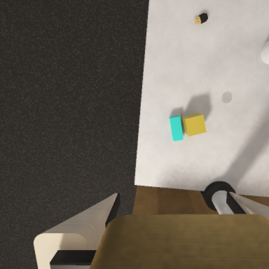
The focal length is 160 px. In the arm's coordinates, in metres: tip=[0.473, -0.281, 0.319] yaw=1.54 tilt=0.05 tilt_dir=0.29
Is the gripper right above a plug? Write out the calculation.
Plug: pixel (201, 18)
Spot straight below the gripper: (158, 121)
Error right in the image ~ 0.103 m
Error up in the image ~ 0.234 m
Image right, in the arm's axes = (cos(yaw), sin(yaw)) = (cos(1.54), sin(1.54)) = (0.031, 1.000)
Image up, in the arm's axes = (-sin(yaw), cos(yaw)) = (-1.000, 0.031)
Move = error right * image right + error up * image up = 0.103 * (0.031, 1.000) + 0.234 * (-1.000, 0.031) = (-0.231, 0.110) m
Target = tip + move = (0.473, -0.281) + (-0.231, 0.110) = (0.242, -0.171) m
Distance to move = sqrt((-0.231)**2 + 0.110**2) = 0.256 m
Lined up (within 0.02 m)? 0.256 >= 0.02, so no
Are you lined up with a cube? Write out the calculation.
Cube: pixel (194, 124)
Spot straight below the gripper: (158, 121)
Error right in the image ~ 0.086 m
Error up in the image ~ -0.003 m
Image right, in the arm's axes = (cos(yaw), sin(yaw)) = (cos(1.54), sin(1.54)) = (0.031, 1.000)
Image up, in the arm's axes = (-sin(yaw), cos(yaw)) = (-1.000, 0.031)
Move = error right * image right + error up * image up = 0.086 * (0.031, 1.000) + (-0.003) * (-1.000, 0.031) = (0.006, 0.086) m
Target = tip + move = (0.473, -0.281) + (0.006, 0.086) = (0.479, -0.195) m
Distance to move = sqrt(0.006**2 + 0.086**2) = 0.086 m
Lined up (within 0.02 m)? 0.086 >= 0.02, so no
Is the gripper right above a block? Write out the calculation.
Block: pixel (176, 128)
Spot straight below the gripper: (158, 121)
Error right in the image ~ 0.046 m
Error up in the image ~ -0.018 m
Image right, in the arm's axes = (cos(yaw), sin(yaw)) = (cos(1.54), sin(1.54)) = (0.031, 1.000)
Image up, in the arm's axes = (-sin(yaw), cos(yaw)) = (-1.000, 0.031)
Move = error right * image right + error up * image up = 0.046 * (0.031, 1.000) + (-0.018) * (-1.000, 0.031) = (0.019, 0.045) m
Target = tip + move = (0.473, -0.281) + (0.019, 0.045) = (0.492, -0.236) m
Distance to move = sqrt(0.019**2 + 0.045**2) = 0.049 m
Lined up (within 0.02 m)? 0.049 >= 0.02, so no
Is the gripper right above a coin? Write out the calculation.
Coin: pixel (226, 98)
Spot straight below the gripper: (158, 121)
Error right in the image ~ 0.177 m
Error up in the image ~ 0.054 m
Image right, in the arm's axes = (cos(yaw), sin(yaw)) = (cos(1.54), sin(1.54)) = (0.031, 1.000)
Image up, in the arm's axes = (-sin(yaw), cos(yaw)) = (-1.000, 0.031)
Move = error right * image right + error up * image up = 0.177 * (0.031, 1.000) + 0.054 * (-1.000, 0.031) = (-0.049, 0.179) m
Target = tip + move = (0.473, -0.281) + (-0.049, 0.179) = (0.424, -0.102) m
Distance to move = sqrt((-0.049)**2 + 0.179**2) = 0.186 m
Lined up (within 0.02 m)? 0.186 >= 0.02, so no
